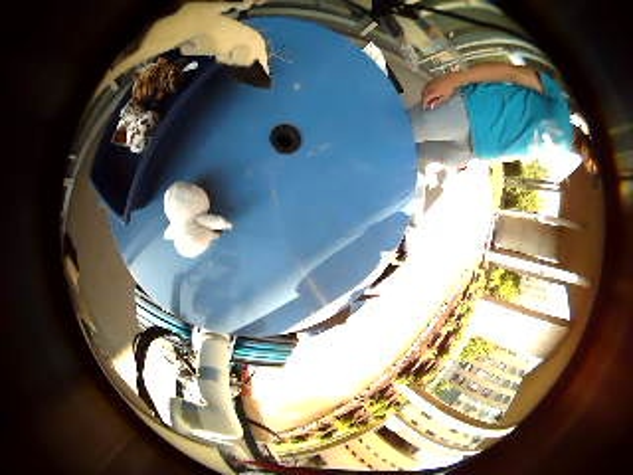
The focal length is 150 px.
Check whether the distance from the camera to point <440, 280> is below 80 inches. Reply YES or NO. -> NO
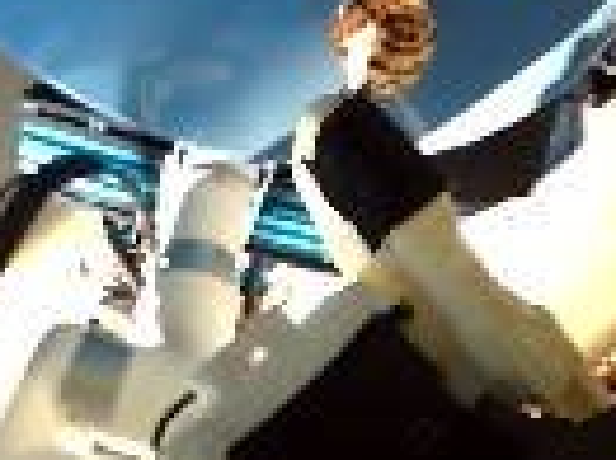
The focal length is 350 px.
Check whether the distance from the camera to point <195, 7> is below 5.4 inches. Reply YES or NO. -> NO
